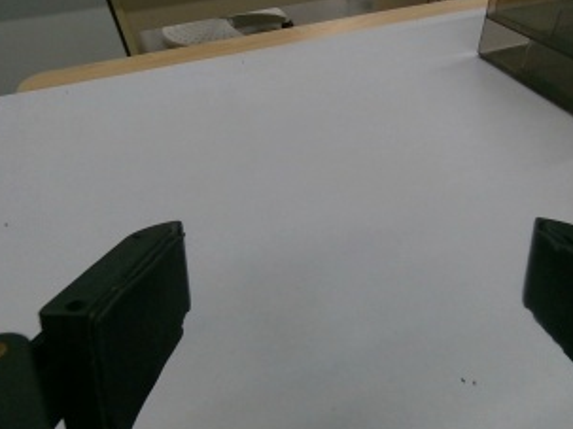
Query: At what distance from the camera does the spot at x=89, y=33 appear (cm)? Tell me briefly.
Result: Roughly 125.4 centimeters.
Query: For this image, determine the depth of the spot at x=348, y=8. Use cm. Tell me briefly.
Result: Estimated at 169.0 centimeters.
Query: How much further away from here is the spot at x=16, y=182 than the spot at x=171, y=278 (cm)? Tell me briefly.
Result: Roughly 18.6 centimeters farther from the camera.
